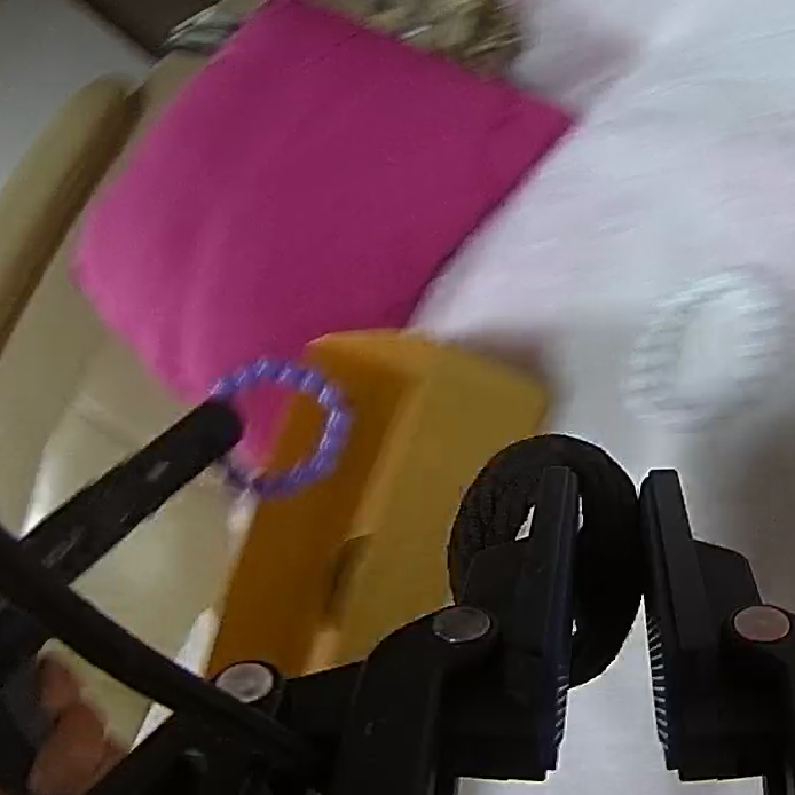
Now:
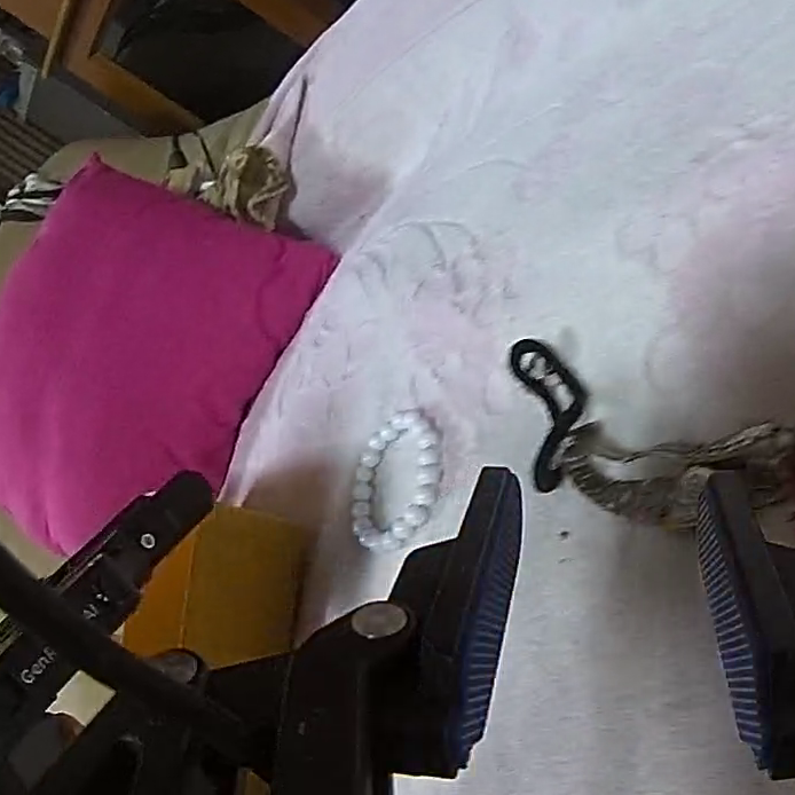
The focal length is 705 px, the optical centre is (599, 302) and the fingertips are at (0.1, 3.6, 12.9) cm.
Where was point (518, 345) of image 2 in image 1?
out of view
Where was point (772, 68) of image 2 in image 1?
out of view
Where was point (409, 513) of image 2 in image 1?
[727, 388]
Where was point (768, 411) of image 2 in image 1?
out of view
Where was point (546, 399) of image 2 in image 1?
out of view
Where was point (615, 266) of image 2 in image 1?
out of view
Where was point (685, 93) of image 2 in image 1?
out of view
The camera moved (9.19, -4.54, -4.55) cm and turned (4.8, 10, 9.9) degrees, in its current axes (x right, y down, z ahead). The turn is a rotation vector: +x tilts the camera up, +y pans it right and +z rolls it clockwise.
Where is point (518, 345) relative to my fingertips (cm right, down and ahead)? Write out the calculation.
Match in image 1: out of view, so can't triangulate
Depth ≈ 27.8 cm
Right of the camera = (x − centre x) × depth / focal length = (518 − 599) × 27.8 / 705 = -3.2 cm
Down from the camera = (y − centre y) × depth / focal length = (345 − 302) × 27.8 / 705 = 1.7 cm
From the fingertips = (right, down, depth) − fingertips = (-3.2, 1.7, 27.8) − (0.1, 3.6, 12.9) = (-3.3, -1.9, 14.9) cm
Between the fingers? no
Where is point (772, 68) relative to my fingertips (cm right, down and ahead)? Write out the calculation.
Match in image 1: out of view, so can't triangulate
Depth ≈ 25.7 cm
Right of the camera ≈ 6.7 cm
Down from the camera ≈ -9.1 cm
From the fingertips = (right, down, depth) − fingertips = (6.7, -9.1, 25.7) − (0.1, 3.6, 12.9) = (6.6, -12.7, 12.8) cm
Between the fingers? no
